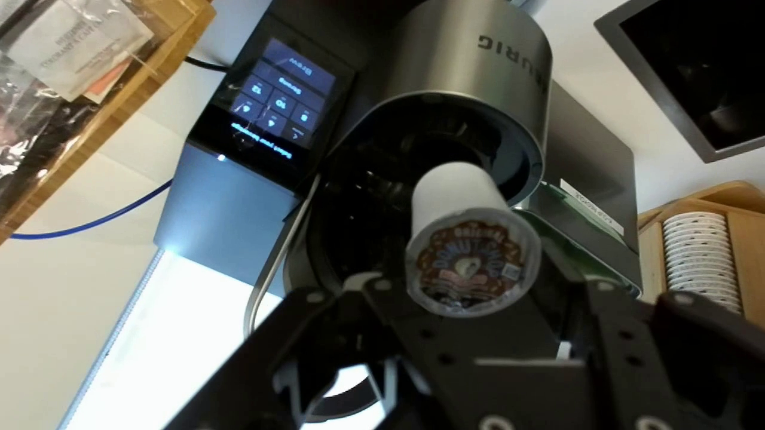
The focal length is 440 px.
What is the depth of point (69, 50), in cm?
24.2
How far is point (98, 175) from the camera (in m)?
0.76
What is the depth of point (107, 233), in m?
0.78
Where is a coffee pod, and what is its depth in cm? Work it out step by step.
Pixel: (474, 248)
Edge pixels: (412, 234), (540, 249)
Apparent span = √((540 − 412)² + (249 − 234)²) = 129 px
Actual span ≈ 4.3 cm
Distance = focal length × actual span / apparent span = 440 × 4.3 / 129 = 14.7 cm
